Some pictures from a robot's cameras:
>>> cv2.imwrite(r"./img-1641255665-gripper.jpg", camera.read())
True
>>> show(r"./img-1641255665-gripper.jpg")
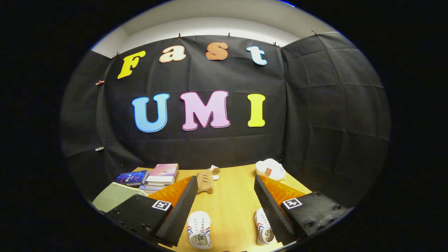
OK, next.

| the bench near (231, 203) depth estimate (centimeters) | 42.5 |
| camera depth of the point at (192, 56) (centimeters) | 71.5 |
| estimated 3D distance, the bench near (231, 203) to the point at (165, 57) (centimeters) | 122.2 |
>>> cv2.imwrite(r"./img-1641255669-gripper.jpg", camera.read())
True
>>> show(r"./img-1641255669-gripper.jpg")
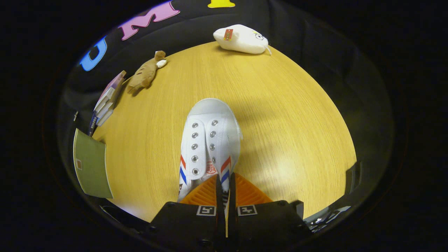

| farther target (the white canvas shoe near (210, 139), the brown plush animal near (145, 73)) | brown plush animal |
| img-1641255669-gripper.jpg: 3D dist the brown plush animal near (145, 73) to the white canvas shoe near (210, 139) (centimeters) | 40.3 |
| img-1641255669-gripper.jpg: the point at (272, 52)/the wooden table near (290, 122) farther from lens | point at (272, 52) |
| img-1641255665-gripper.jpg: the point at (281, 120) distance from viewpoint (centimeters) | 97.7 |
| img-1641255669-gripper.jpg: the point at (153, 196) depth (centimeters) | 16.1 |
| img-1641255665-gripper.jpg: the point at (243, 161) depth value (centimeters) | 94.5 |
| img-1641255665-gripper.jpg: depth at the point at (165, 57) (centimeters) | 66.0 |
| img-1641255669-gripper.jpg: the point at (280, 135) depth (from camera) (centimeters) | 17.4 |
